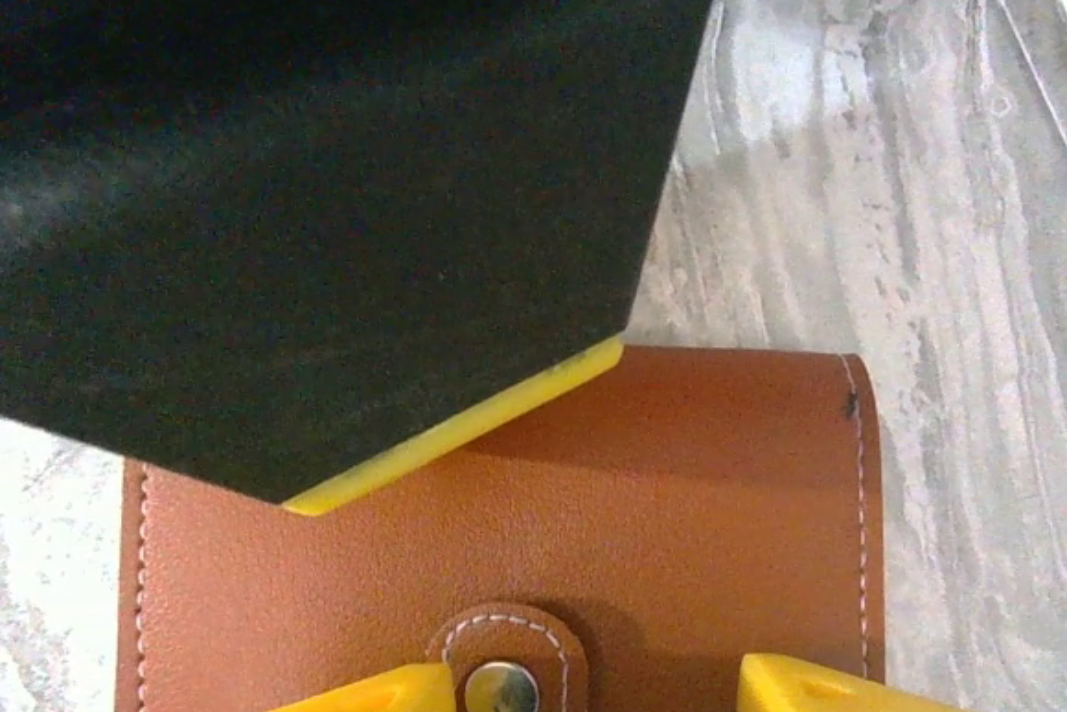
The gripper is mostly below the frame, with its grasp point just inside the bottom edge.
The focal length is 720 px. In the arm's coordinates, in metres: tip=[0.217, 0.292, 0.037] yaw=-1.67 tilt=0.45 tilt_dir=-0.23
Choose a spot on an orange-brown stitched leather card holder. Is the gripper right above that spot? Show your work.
Orange-brown stitched leather card holder: at (672, 523)
Going straight down, the gripper lands at: (598, 684)
Offset right in the picture ~ 0.010 m
Offset up in the picture ~ 0.020 m
Picture right, in the arm's axes = (cos(yaw), sin(yaw)) = (cos(-1.67), sin(-1.67)) = (-0.099, -0.995)
Picture up, in the arm's axes = (-sin(yaw), cos(yaw)) = (0.995, -0.099)
Move = offset right * picture right + offset up * picture up = 0.010 * (-0.099, -0.995) + 0.020 * (0.995, -0.099) = (0.019, -0.012) m
New position = tip + move = (0.217, 0.292) + (0.019, -0.012) = (0.236, 0.280) m
Length of the move = sqrt(0.019**2 + (-0.012)**2) = 0.022 m
Lined up (within 0.02 m)? 0.022 >= 0.02, so no
